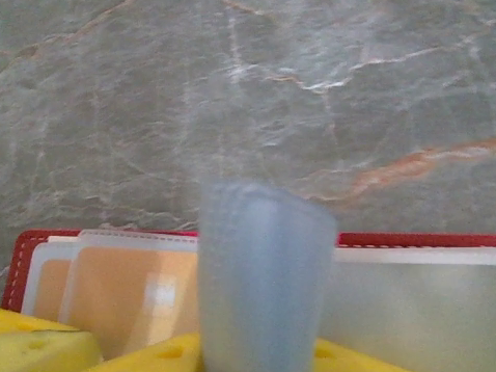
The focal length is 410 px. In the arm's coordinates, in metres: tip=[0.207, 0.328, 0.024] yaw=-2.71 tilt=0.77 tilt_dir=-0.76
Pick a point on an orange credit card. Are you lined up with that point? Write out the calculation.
Orange credit card: at (128, 286)
Going straight down, the gripper lands at: (247, 352)
Error right in the image ~ -0.034 m
Error up in the image ~ 0.015 m
Image right, in the arm's axes = (cos(yaw), sin(yaw)) = (cos(-2.71), sin(-2.71)) = (-0.908, -0.418)
Image up, in the arm's axes = (-sin(yaw), cos(yaw)) = (0.418, -0.908)
Move = error right * image right + error up * image up = -0.034 * (-0.908, -0.418) + 0.015 * (0.418, -0.908) = (0.037, 0.001) m
Goal = tip + move = (0.207, 0.328) + (0.037, 0.001) = (0.244, 0.329) m
Length of the move = sqrt(0.037**2 + 0.001**2) = 0.037 m
Lined up (within 0.02 m)? 0.037 >= 0.02, so no
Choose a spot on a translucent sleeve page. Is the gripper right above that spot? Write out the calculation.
Translucent sleeve page: at (262, 296)
Going straight down, the gripper lands at: (247, 352)
Error right in the image ~ 0.011 m
Error up in the image ~ 0.012 m
Image right, in the arm's axes = (cos(yaw), sin(yaw)) = (cos(-2.71), sin(-2.71)) = (-0.908, -0.418)
Image up, in the arm's axes = (-sin(yaw), cos(yaw)) = (0.418, -0.908)
Move = error right * image right + error up * image up = 0.011 * (-0.908, -0.418) + 0.012 * (0.418, -0.908) = (-0.005, -0.015) m
Goal = tip + move = (0.207, 0.328) + (-0.005, -0.015) = (0.202, 0.313) m
Length of the move = sqrt((-0.005)**2 + (-0.015)**2) = 0.016 m
Lined up (within 0.02 m)? 0.016 < 0.02, so yes
